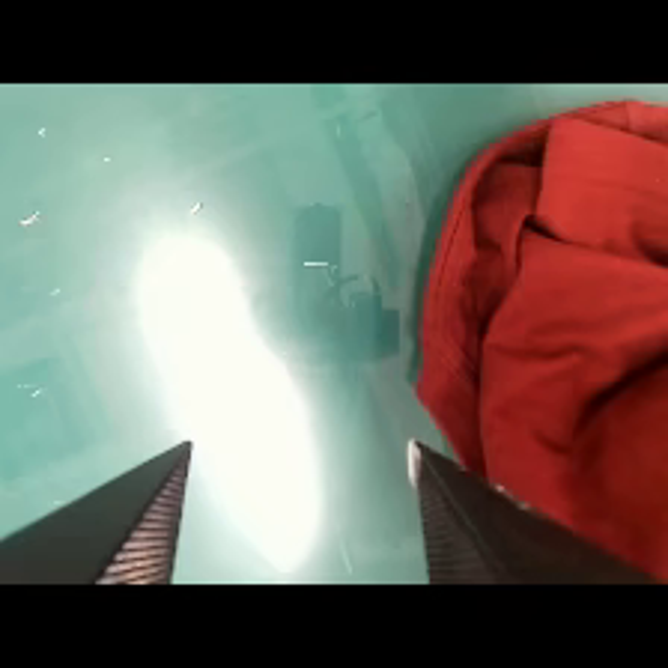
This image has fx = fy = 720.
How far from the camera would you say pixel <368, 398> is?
335 millimetres
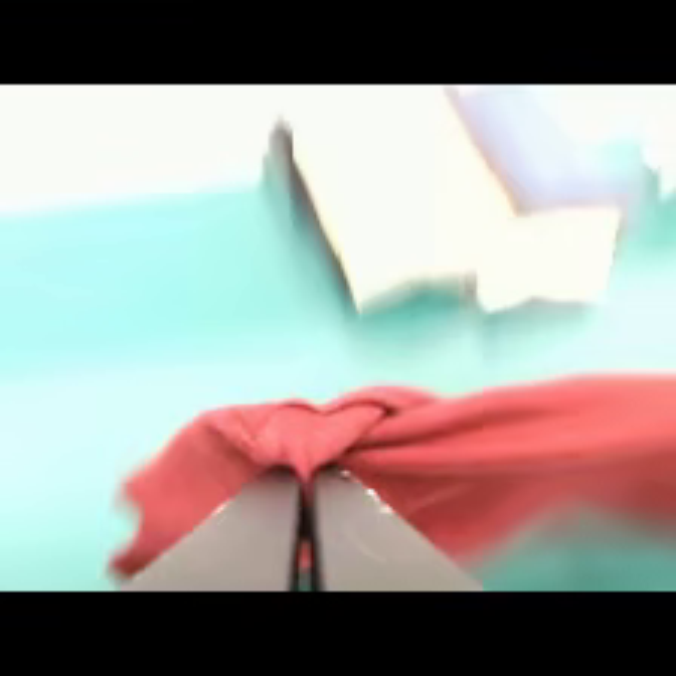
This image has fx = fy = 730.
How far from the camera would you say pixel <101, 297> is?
901 millimetres
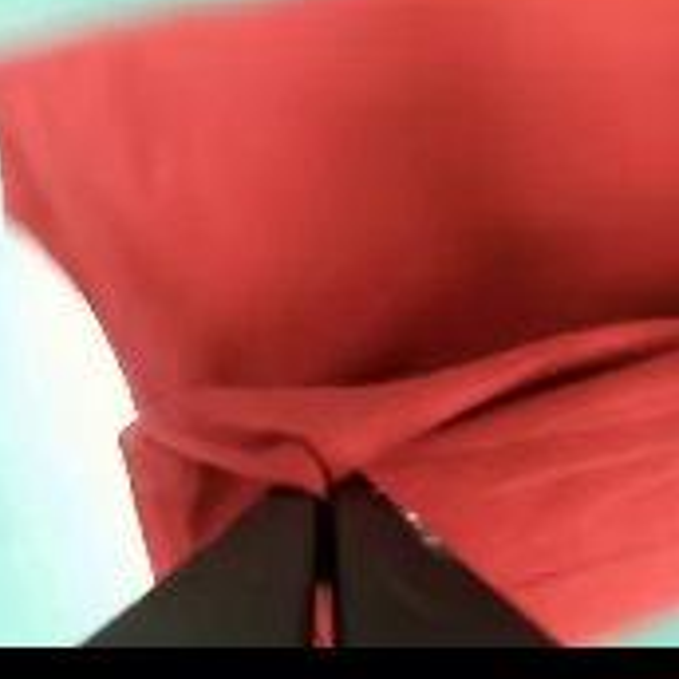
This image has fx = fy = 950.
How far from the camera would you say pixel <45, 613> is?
269 millimetres
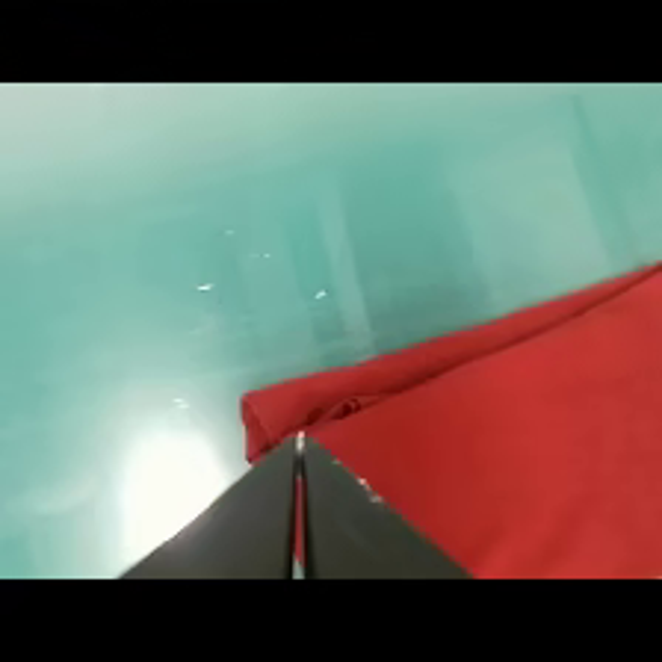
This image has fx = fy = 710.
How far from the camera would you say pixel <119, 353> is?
463 millimetres
